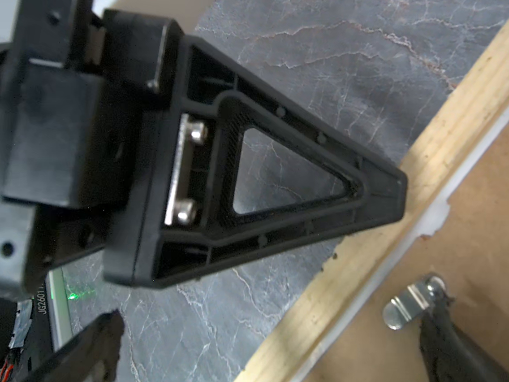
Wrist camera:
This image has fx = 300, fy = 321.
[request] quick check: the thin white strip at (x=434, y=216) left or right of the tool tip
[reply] Right
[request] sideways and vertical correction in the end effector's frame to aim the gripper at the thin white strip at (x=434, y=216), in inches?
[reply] Right: 2.4 inches and up: 0.8 inches
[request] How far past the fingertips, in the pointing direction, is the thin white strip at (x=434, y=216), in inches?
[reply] 1.1 inches
